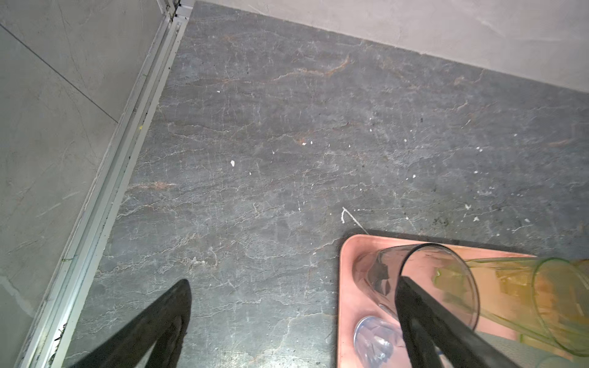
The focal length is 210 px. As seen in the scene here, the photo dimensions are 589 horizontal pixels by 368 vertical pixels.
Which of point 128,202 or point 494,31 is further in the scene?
point 494,31

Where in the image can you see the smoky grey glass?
(382, 274)

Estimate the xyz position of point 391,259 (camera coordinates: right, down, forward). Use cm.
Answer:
(10.5, 8.5, 22.3)

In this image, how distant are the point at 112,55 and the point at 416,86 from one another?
59.3 centimetres

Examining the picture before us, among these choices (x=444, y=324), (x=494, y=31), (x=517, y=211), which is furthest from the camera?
(x=494, y=31)

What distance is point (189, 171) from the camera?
337 millimetres

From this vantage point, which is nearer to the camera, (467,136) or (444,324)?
(444,324)

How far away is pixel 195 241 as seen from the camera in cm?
31.0

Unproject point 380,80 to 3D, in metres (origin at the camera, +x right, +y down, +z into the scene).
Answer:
(0.185, -0.190, 0.444)

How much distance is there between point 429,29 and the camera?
45.9 centimetres

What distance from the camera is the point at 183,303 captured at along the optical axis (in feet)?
0.29

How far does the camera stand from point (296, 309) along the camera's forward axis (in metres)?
0.30

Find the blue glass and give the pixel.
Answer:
(373, 340)

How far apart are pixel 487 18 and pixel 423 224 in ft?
1.40

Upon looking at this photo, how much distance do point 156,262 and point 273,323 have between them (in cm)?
18.6

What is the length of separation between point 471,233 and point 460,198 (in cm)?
5.9

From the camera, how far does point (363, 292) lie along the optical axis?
311 mm

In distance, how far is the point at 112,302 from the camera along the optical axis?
0.906ft

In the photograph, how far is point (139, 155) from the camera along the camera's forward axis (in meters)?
0.34
